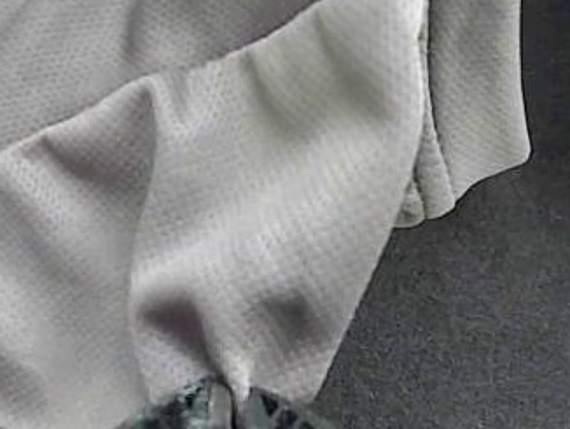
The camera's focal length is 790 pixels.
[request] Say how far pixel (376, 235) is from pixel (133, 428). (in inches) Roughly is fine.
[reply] Somewhere around 2 inches.
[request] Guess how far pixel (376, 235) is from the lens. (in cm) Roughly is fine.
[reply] It's roughly 14 centimeters from the lens.
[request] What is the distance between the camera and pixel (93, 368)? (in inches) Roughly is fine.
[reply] I'd say 6 inches.
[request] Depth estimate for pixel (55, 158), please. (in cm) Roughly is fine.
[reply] Its depth is about 17 centimeters.
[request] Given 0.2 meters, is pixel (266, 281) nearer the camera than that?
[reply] Yep.
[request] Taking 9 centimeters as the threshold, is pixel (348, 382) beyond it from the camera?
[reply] Yep.
